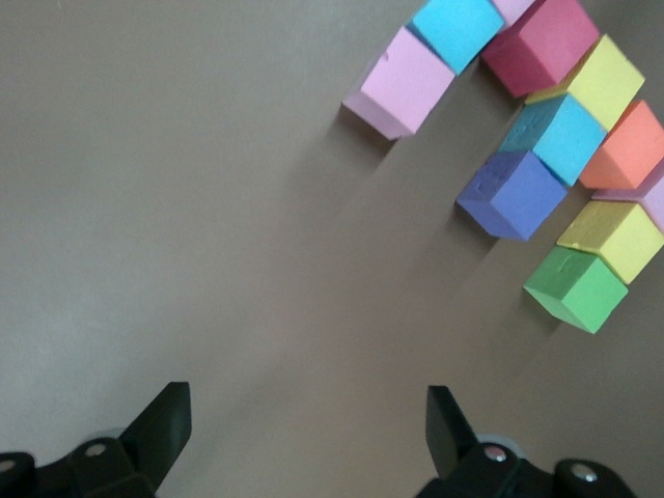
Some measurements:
1. Camera-to-spot at pixel (536, 300) range?
a: 46.4 cm
b: 25.0 cm
a: 46.4 cm
2. Compare the spot at pixel (580, 35) with the spot at pixel (416, 466): which one is closer to the camera?
a: the spot at pixel (580, 35)
b: the spot at pixel (416, 466)
a: the spot at pixel (580, 35)
3. depth from camera for the spot at pixel (259, 367)
a: 22.9 cm
b: 71.3 cm
c: 40.4 cm
c: 40.4 cm
4. What's the distance between the spot at pixel (222, 381) and the spot at pixel (155, 354)?
a: 4.6 cm
b: 3.1 cm
c: 6.9 cm
c: 6.9 cm
5. How far is the spot at pixel (493, 120) from where the picture was taken?
a: 41.3 cm
b: 84.9 cm
a: 41.3 cm
6. What's the distance between the spot at pixel (416, 466) and the spot at pixel (259, 367)?
a: 22.6 cm
b: 12.5 cm
a: 22.6 cm
